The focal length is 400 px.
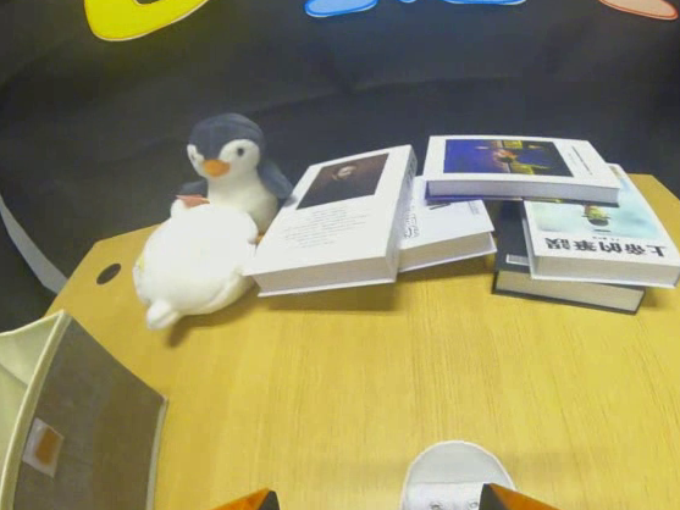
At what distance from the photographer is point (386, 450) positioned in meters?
0.28

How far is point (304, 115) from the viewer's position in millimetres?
681

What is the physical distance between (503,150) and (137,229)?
0.73m

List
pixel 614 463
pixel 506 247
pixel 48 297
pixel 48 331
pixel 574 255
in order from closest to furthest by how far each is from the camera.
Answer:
pixel 614 463 < pixel 48 331 < pixel 574 255 < pixel 506 247 < pixel 48 297

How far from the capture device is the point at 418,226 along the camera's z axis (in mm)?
440

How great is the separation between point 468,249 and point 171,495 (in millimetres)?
415

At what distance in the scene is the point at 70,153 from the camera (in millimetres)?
736

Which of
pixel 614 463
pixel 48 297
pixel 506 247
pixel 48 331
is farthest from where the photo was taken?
pixel 48 297

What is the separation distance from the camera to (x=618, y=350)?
0.30m

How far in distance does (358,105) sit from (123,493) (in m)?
0.70

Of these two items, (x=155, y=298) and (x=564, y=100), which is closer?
(x=155, y=298)

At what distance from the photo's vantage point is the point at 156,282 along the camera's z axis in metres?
0.44

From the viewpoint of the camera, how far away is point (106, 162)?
2.484 ft

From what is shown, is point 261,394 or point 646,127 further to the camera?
point 646,127

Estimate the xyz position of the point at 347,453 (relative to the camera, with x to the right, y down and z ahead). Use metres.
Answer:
(0.003, 0.186, 0.292)

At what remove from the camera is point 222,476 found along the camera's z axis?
298mm

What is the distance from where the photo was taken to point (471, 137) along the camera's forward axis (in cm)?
55.9

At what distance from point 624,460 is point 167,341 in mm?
517

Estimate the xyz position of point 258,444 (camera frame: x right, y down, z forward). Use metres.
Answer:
(-0.079, 0.192, 0.319)

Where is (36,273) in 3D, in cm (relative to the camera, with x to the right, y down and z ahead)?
(-91.5, -0.4, 95.8)

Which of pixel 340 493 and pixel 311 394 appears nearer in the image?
pixel 340 493

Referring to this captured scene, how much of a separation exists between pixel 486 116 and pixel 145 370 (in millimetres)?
679

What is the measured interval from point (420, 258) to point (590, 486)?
0.30m
